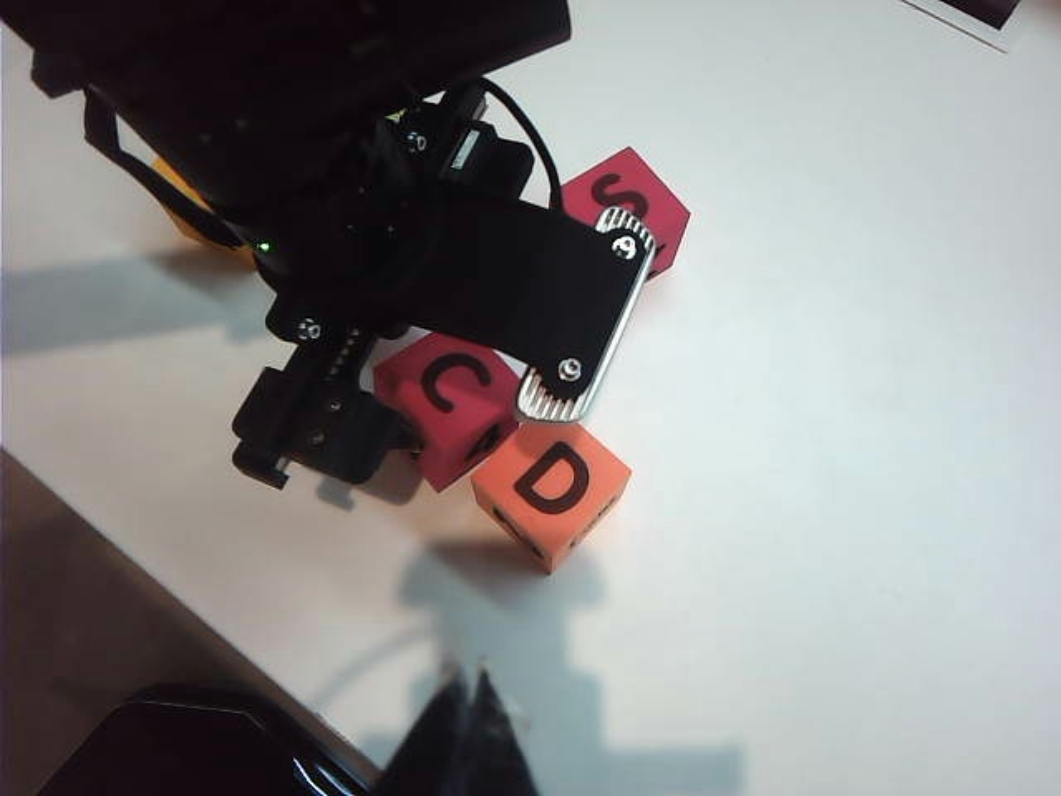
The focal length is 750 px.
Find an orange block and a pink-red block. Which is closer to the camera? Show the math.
Orange block: pixel (551, 481), depth ≈ 32.5 cm
Pink-red block: pixel (620, 181), depth ≈ 38.0 cm
Comparison: 32.5 < 38.0
Closer: orange block
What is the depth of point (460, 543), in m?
0.365
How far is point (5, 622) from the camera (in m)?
1.062
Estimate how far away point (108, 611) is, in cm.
106.9
